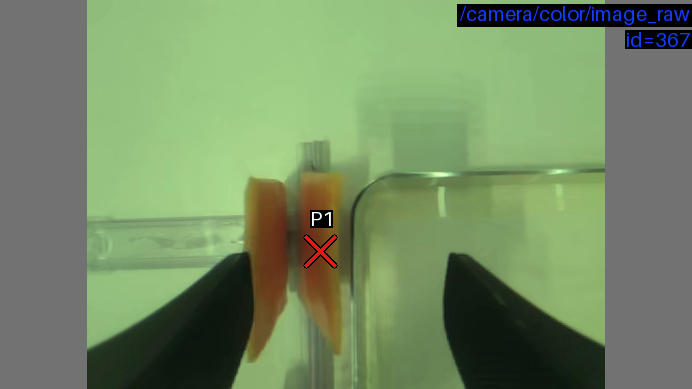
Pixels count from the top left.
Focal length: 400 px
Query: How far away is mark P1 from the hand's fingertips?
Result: 79 mm
